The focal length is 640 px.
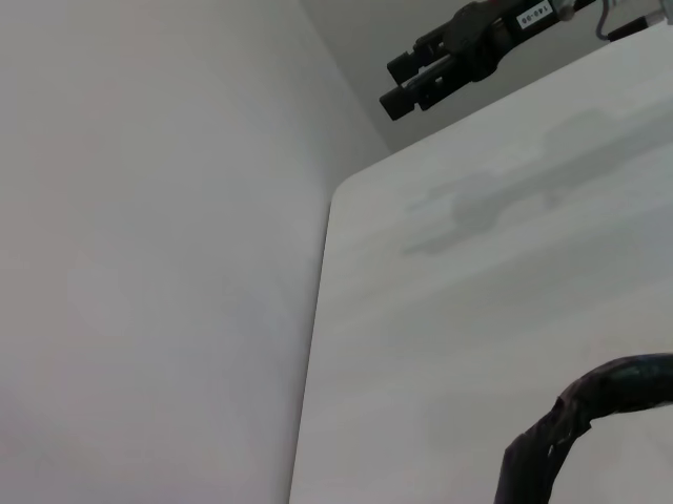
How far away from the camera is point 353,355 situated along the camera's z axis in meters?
0.526

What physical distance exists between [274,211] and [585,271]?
0.965 feet

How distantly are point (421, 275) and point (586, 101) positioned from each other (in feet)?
0.761

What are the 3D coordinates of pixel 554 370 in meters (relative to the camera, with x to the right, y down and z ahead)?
(0.142, 0.073, 0.407)

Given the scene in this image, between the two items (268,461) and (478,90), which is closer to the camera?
(268,461)

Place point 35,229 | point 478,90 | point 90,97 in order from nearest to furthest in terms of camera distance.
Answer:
1. point 35,229
2. point 90,97
3. point 478,90

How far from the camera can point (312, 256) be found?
0.666m

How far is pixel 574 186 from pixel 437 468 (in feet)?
0.854

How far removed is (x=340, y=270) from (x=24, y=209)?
333 millimetres

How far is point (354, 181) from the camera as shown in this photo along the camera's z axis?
0.756 metres

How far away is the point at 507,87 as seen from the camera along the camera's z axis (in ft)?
2.871

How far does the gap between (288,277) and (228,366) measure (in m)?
0.150

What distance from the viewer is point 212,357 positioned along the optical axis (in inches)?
18.02

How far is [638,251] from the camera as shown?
437 millimetres

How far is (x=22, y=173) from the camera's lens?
36.0 cm

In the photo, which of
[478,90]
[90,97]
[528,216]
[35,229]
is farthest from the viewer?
[478,90]

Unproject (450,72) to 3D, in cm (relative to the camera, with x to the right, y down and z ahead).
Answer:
(9.0, -13.6, 48.0)

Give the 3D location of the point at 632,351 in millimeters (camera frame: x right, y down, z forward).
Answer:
(180, 58, 385)

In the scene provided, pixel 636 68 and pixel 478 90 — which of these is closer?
pixel 636 68

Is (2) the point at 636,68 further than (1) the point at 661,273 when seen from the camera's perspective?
Yes

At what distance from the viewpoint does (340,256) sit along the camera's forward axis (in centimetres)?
65.1

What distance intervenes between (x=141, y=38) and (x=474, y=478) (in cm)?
40.9

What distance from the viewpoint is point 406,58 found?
1.732 ft
